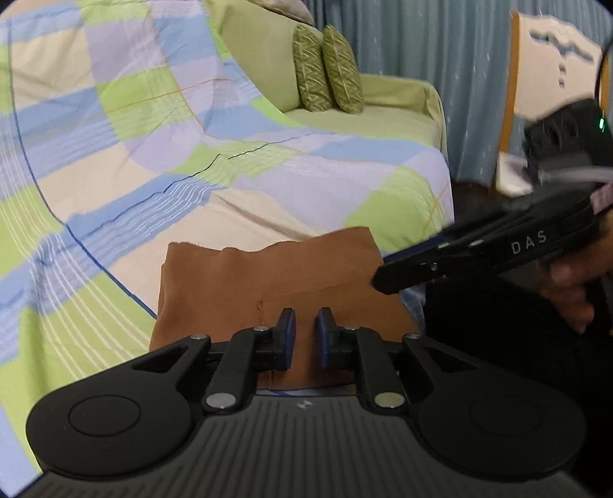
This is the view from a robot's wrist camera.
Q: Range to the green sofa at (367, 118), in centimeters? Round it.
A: Maybe 92 cm.
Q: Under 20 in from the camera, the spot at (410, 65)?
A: no
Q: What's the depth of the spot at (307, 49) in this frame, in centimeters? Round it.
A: Somewhere near 88 cm.
